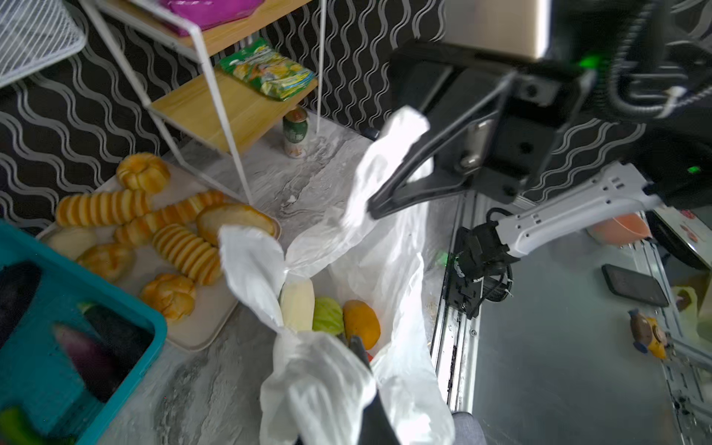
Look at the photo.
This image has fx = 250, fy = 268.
Compared with the point at (x=565, y=338), is the point at (x=369, y=390) closer to the camera?
[A] No
[B] Yes
Answer: B
Depth-wise, which is further back, the point at (x=318, y=203) or the point at (x=598, y=116)?
[A] the point at (x=598, y=116)
[B] the point at (x=318, y=203)
Answer: B
From the camera's point of view, is the point at (x=642, y=394) more than 100 cm away?
[A] No
[B] Yes
Answer: A
Depth to the point at (x=266, y=114), please.
[A] 23 cm
[B] 108 cm
[C] 11 cm
[D] 50 cm
Answer: D
From the camera, how far is the point at (x=61, y=190)?
[A] 25 cm
[B] 47 cm
Answer: B
